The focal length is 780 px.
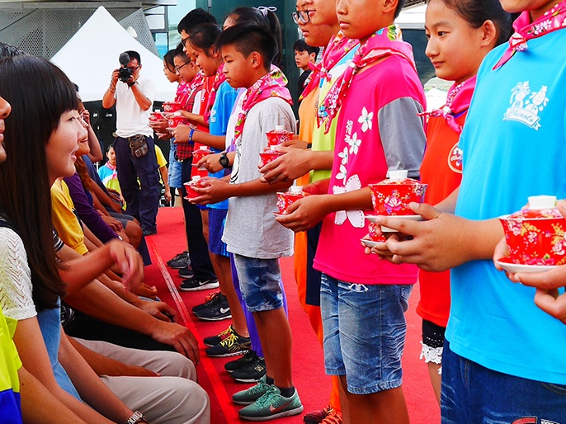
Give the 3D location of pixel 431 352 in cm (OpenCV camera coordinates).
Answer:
(47, 45, 244)

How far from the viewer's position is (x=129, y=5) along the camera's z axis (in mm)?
14828

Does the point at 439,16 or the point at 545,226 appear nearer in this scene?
the point at 545,226

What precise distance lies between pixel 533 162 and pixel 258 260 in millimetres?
2213

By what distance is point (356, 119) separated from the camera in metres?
2.49

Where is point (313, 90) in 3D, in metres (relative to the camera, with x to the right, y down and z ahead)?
(0.12, -0.48, 3.14)

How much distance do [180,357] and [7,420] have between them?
1.43 meters

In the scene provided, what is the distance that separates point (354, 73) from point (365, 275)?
66 cm

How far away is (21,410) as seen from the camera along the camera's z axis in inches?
73.9

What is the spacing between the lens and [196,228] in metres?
5.86

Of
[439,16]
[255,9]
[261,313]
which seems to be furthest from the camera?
[255,9]

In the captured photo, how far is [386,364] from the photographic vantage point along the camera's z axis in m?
2.37

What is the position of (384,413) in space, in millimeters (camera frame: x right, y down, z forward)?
(320, 634, 2395)

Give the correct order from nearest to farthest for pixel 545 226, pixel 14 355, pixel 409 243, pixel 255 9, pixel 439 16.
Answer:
pixel 545 226, pixel 409 243, pixel 14 355, pixel 439 16, pixel 255 9

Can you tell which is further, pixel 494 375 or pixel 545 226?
pixel 494 375

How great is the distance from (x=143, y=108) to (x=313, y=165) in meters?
5.11

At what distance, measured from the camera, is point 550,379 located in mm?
1348

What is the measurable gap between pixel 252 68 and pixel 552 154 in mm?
2737

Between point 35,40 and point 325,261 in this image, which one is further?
point 35,40

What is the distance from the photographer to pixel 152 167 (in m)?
7.88

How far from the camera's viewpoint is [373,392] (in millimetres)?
2367

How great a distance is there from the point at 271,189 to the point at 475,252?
2014 millimetres

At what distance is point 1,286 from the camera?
1.91 meters
